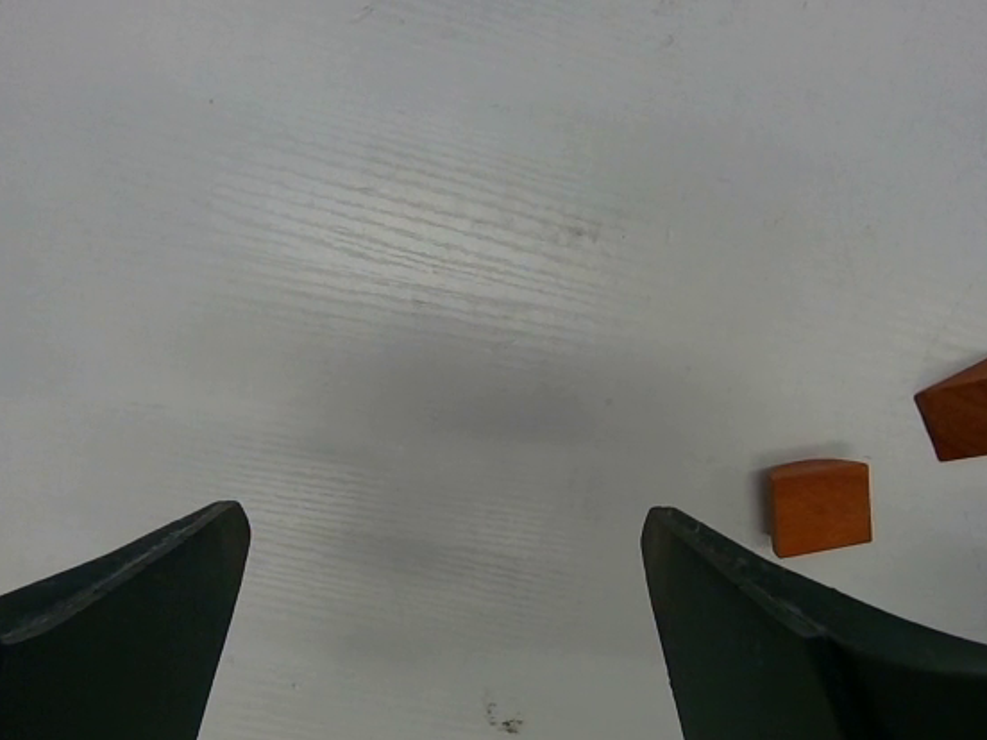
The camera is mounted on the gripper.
### How big is the gap between the gripper tips and the darker reddish-brown block at <975, 412>? Tell me briefly.
21.3 centimetres from the fingertips.

